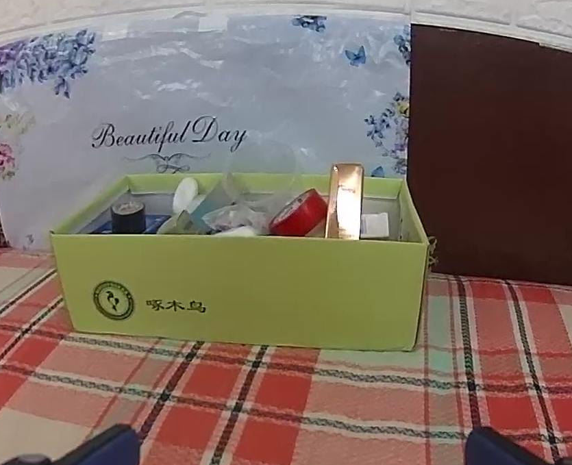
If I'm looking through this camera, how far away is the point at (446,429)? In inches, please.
About 11.3 in.
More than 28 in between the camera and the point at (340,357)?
no
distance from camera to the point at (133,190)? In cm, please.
Roughly 50.6 cm.
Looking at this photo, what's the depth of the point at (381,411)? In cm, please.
The point at (381,411) sits about 30.6 cm away.
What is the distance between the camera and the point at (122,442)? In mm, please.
I'd say 111 mm.
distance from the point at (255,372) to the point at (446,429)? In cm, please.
~13.6 cm
